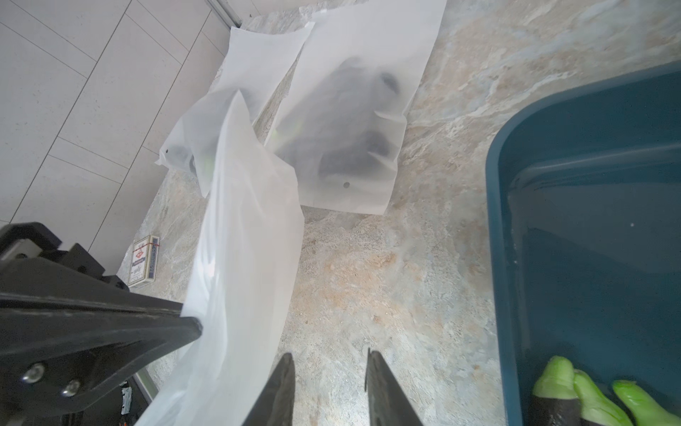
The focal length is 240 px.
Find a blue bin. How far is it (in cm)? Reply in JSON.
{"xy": [495, 221], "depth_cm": 16.8}
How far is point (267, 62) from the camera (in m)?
0.483
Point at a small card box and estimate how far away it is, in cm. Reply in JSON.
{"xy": [143, 261], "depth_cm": 47.7}
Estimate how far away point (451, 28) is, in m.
0.311
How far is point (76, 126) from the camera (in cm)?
49.2
